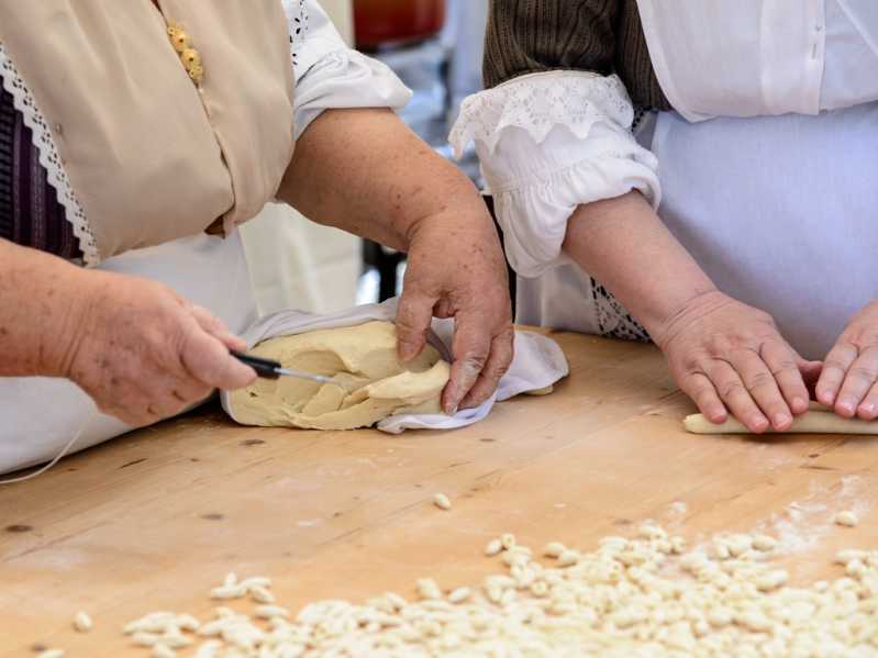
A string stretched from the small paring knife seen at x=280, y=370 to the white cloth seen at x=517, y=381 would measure 1.3 feet.
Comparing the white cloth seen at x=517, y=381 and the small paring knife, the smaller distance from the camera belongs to the small paring knife.
